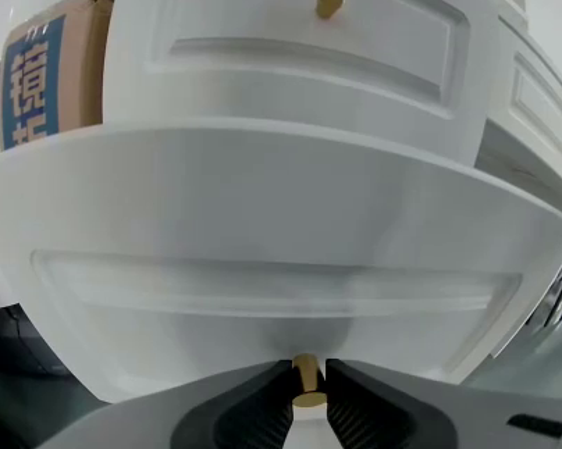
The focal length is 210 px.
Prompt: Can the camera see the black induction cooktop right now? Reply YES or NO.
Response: NO.

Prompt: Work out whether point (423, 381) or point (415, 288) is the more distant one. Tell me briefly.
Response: Probably point (415, 288).

